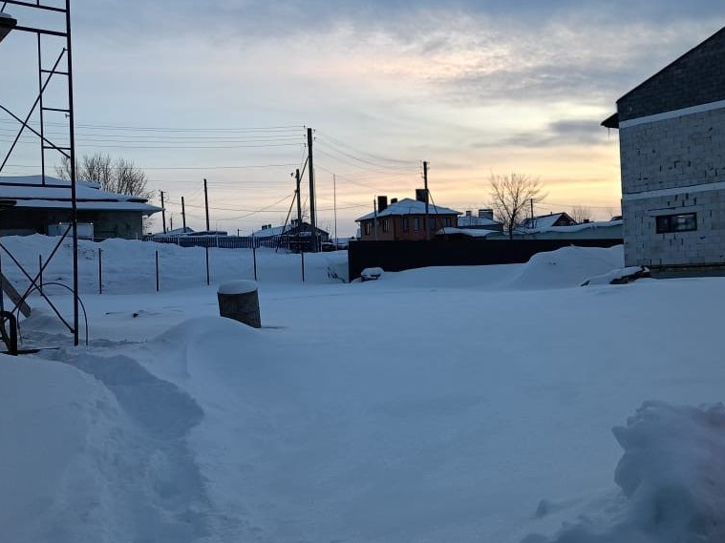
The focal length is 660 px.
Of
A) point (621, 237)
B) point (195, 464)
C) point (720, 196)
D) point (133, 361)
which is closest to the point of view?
point (195, 464)

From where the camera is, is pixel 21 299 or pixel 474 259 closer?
pixel 21 299

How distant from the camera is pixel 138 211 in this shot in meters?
39.7

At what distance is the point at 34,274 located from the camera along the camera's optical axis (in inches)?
1110

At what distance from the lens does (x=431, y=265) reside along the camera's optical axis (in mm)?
30468

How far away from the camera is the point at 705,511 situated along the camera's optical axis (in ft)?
8.78

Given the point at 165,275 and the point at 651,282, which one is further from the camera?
the point at 165,275

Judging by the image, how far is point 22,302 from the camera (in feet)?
37.2

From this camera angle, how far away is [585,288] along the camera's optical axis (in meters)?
16.3

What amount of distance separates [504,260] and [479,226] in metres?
42.4

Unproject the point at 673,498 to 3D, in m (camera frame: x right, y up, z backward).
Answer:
(1.30, -0.95, -2.75)

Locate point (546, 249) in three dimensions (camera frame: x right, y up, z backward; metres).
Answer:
(9.32, 1.11, -33.38)

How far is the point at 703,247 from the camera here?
2026cm

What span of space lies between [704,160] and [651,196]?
1.88m

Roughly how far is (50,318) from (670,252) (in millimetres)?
17960

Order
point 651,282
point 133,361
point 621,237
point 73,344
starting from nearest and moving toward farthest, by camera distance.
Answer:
1. point 133,361
2. point 73,344
3. point 651,282
4. point 621,237

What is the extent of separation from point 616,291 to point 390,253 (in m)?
17.0

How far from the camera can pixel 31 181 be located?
136 ft

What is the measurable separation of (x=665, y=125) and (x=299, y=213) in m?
26.9

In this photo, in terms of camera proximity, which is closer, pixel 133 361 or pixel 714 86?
pixel 133 361

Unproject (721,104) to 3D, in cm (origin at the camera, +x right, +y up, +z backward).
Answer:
(1063, 495, -1967)

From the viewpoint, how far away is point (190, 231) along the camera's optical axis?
256 feet

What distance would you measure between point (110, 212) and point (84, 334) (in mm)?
30624
